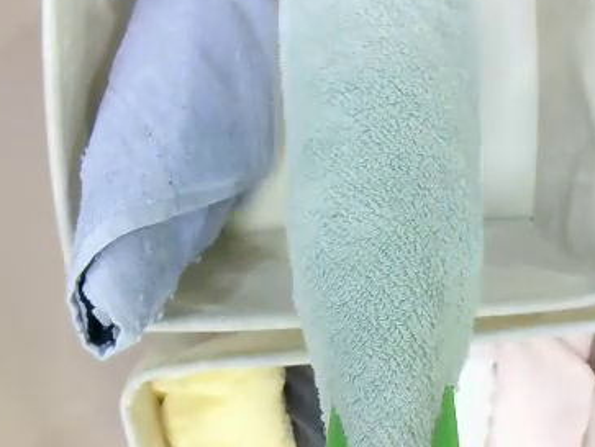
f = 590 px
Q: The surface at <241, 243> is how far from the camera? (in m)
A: 0.383 meters.
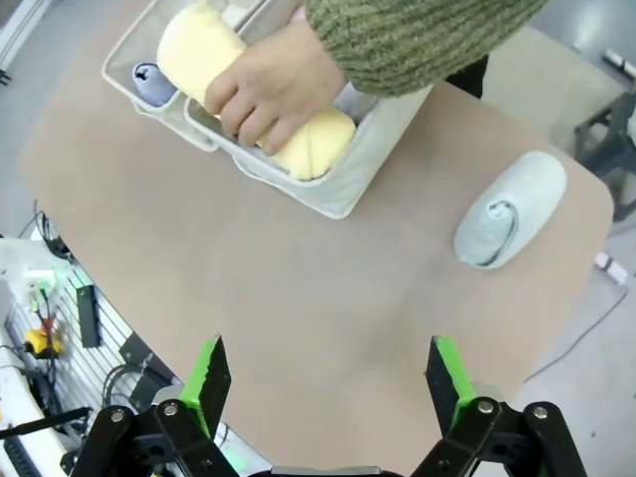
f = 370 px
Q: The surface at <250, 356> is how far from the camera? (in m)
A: 0.498 meters.
